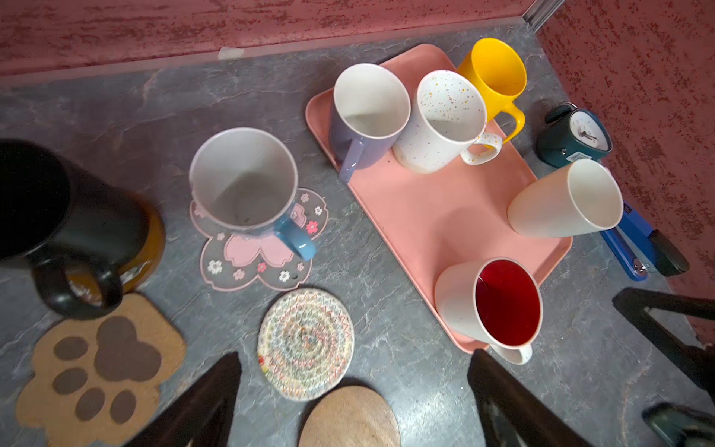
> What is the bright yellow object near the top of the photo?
It is a yellow mug with a handle.
> depth from camera for the pink flower coaster near 266,263
(Unit: cm) Just the number.
29.1
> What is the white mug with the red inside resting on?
A pink tray.
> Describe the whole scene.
Several mugs and cups in different colours stand or lie on a grey, marble-patterned surface, some of them on a pink tray. Coasters of different shapes are laid out to the left of the tray. A textured reddish surface runs along the top and right, and dark gripper parts show at the bottom edge.
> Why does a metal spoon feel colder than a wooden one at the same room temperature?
Metal conducts heat away from your hand faster than wood does.
